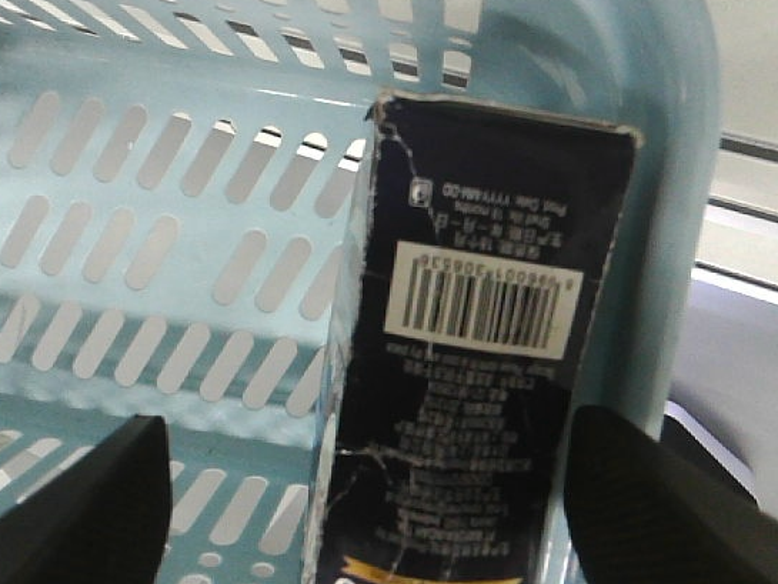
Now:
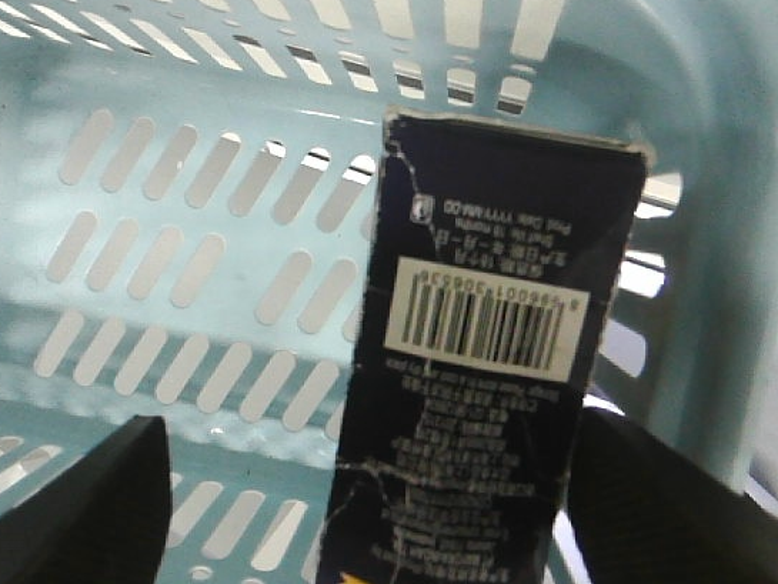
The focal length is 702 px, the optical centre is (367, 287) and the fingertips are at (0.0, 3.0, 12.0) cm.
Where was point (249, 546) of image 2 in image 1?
[208, 521]
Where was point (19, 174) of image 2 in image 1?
out of view
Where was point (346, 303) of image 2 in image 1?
[302, 280]
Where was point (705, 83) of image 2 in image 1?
[622, 53]
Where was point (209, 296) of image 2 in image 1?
[164, 277]
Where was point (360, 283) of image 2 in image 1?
[318, 261]
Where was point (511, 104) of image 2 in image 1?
[456, 78]
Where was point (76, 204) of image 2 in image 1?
[27, 188]
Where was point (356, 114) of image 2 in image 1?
[305, 91]
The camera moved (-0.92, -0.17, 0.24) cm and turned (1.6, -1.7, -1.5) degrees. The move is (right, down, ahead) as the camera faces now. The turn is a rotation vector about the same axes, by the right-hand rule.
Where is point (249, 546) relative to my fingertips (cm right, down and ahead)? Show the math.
In image 1: (208, 521)
Lens distortion: small
With the camera's turn undone = (208, 521) rotated by (-1.6, 1.7, 1.5) degrees = (222, 537)
Disparity in x = 222 - 249 = -27 px
Pixels from centre = 222 - 367 = -145 px
Depth = (focal length * move right - pixels from centre * move ahead) / disparity = (702 * (-0.92) - (-145) * 0.24) / (-27) = (-645.84 - (-34.8)) / (-27) = -611.04 / (-27) = 22.6 cm
Right of the camera = (x - centre x) * depth / focal length = (249 - 367) * 22.6 / 702 = -3.8 cm
Down from the camera = (y - centre y) * depth / focal length = (546 - 287) * 22.6 / 702 = 8.3 cm
Offset = (right, down, depth) - fingertips = (-3.8, 8.3, 22.6) - (0.0, 3.0, 12.0) = (-3.8, 5.3, 10.6) cm
Between the fingers? no
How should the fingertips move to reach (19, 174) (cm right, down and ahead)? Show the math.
In image 1: out of view, so can't triangulate
Depth: about 28.7 cm
Right of the camera = (x - centre x) * depth / focal length = (19 - 367) * 28.7 / 702 = -14.2 cm
Down from the camera = (y - centre y) * depth / focal length = (174 - 287) * 28.7 / 702 = -4.6 cm
Offset = (right, down, depth) - fingertips = (-14.2, -4.6, 28.7) - (0.0, 3.0, 12.0) = (-14.2, -7.6, 16.7) cm
Between the fingers? no
